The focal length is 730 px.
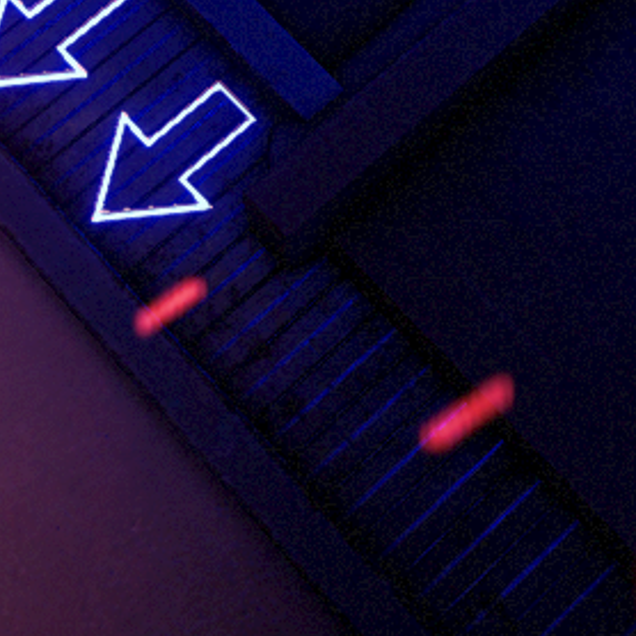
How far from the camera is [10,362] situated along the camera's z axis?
567 cm

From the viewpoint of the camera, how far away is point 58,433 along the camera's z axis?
18.2 ft

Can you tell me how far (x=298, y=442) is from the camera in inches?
198

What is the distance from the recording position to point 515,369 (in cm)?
479

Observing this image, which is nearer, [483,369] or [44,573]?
[483,369]

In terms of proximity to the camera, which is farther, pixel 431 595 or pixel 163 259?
pixel 163 259

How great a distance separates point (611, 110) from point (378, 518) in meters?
3.24

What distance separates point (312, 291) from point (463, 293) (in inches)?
42.2

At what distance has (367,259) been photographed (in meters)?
4.95

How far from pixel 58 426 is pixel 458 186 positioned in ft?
11.4

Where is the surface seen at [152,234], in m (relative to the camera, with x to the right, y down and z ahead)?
(-1.22, -0.60, 5.37)

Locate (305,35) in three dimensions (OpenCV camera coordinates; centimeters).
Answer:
(-11, -218, 582)

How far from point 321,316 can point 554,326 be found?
1577mm

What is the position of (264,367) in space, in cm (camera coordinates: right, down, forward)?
(-39, 36, 514)

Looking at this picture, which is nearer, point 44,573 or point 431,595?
point 431,595

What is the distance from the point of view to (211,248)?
535 centimetres

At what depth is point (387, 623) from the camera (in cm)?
456

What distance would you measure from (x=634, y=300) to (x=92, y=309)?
12.0 ft

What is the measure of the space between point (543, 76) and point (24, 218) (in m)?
3.79

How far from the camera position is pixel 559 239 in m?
5.00

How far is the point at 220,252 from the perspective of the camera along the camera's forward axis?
17.5 ft
